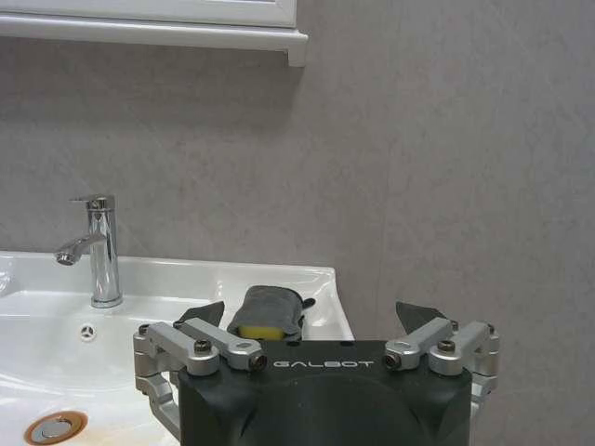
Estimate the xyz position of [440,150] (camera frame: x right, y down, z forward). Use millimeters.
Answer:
(271, -138, 666)

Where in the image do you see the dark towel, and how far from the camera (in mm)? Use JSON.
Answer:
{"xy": [268, 312], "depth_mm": 519}

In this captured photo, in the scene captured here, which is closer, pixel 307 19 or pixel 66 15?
pixel 66 15

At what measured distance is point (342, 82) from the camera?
650 millimetres

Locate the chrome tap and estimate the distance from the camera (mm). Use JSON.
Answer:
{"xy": [98, 248], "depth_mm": 601}

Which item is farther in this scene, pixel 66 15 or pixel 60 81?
pixel 60 81

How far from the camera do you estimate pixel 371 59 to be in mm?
644

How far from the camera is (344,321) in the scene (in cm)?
52.0

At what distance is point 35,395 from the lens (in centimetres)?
54.9

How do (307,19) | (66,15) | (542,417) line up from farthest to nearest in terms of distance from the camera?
(542,417)
(307,19)
(66,15)

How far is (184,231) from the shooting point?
0.689 m

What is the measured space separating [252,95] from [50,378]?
57.4cm

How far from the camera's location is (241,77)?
64.8 centimetres

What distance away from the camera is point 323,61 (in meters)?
0.645

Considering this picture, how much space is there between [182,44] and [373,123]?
1.137ft

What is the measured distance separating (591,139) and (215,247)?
0.724m

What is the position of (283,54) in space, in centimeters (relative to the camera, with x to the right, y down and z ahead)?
(-1.8, -30.6, 64.2)

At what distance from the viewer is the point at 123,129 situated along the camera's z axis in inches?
26.07

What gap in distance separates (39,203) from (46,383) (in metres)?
0.327
